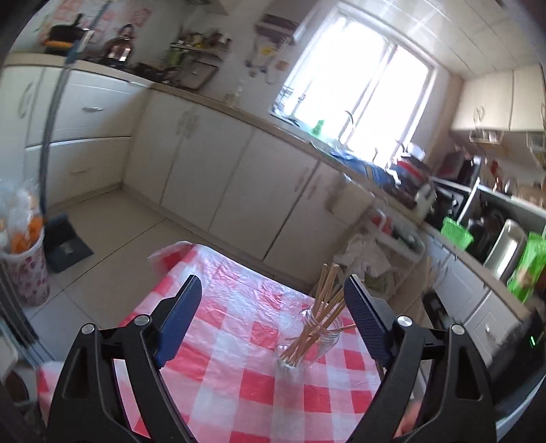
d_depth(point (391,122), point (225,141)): 15.9 inches
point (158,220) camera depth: 46.9 inches
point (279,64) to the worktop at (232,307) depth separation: 36.6 inches
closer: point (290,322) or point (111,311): point (290,322)
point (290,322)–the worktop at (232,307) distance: 5.2 inches
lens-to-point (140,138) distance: 42.4 inches
